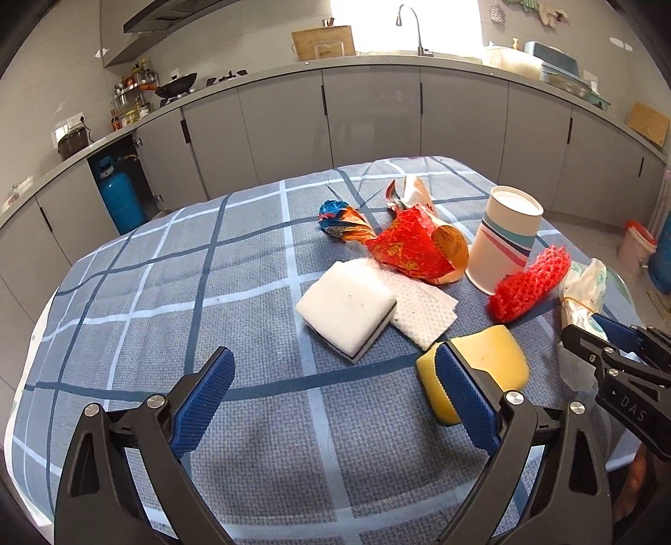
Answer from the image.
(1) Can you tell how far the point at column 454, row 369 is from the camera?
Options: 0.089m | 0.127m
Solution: 0.089m
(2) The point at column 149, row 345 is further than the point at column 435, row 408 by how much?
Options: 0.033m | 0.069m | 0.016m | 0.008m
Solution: 0.069m
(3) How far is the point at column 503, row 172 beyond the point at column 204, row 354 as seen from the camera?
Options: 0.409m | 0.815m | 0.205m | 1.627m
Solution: 0.815m
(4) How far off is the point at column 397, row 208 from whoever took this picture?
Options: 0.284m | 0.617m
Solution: 0.284m
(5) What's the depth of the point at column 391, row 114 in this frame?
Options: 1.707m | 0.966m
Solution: 0.966m
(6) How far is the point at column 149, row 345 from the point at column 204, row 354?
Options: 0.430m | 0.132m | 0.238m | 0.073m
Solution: 0.073m
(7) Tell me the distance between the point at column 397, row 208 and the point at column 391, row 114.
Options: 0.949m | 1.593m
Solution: 0.949m
